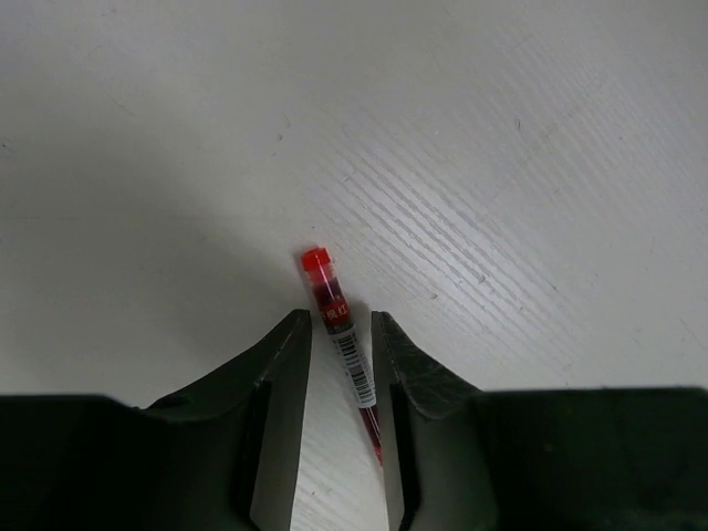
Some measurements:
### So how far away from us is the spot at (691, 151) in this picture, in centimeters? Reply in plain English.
The depth of the spot at (691, 151) is 17.0 centimeters.

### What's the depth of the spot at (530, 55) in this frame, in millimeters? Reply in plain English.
The estimated depth of the spot at (530, 55) from the camera is 151 millimeters.

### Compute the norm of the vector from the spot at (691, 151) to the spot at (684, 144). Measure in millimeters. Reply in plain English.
Going straight from the spot at (691, 151) to the spot at (684, 144) covers 5 millimeters.

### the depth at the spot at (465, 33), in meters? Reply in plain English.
The distance from the camera to the spot at (465, 33) is 0.146 meters.

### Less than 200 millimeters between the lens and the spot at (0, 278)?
Yes

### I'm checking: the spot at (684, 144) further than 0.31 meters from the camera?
No

